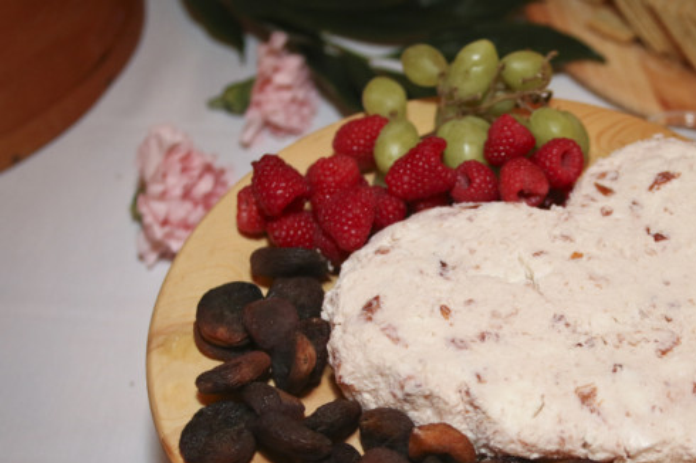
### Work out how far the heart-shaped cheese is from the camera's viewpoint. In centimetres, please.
around 51.4 centimeters

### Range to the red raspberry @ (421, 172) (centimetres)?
around 56.0 centimeters

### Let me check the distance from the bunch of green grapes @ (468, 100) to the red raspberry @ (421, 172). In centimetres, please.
around 8.3 centimeters

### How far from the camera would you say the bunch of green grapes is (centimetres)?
around 62.6 centimeters

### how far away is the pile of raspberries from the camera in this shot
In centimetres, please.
around 56.5 centimeters

